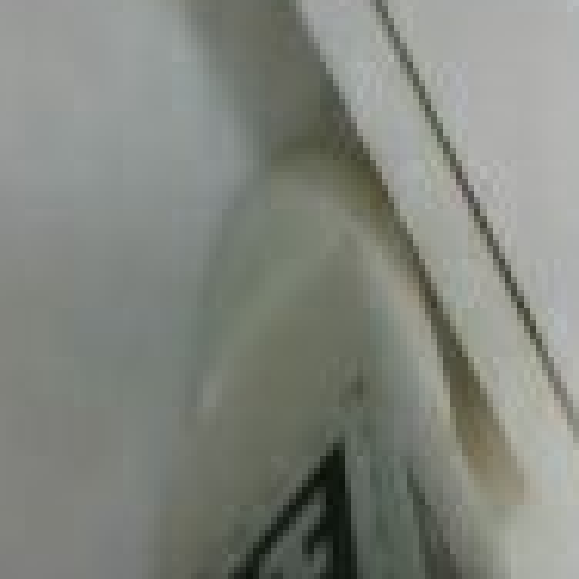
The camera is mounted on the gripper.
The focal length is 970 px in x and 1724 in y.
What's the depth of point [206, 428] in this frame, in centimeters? About 11 centimeters from the camera.
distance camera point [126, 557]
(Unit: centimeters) 15 centimeters from the camera.
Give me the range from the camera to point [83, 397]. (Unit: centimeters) Around 15 centimeters.
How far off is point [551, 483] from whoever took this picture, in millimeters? About 126 millimeters.
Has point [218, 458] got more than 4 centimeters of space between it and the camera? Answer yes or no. yes
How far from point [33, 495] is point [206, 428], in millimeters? About 49 millimeters.
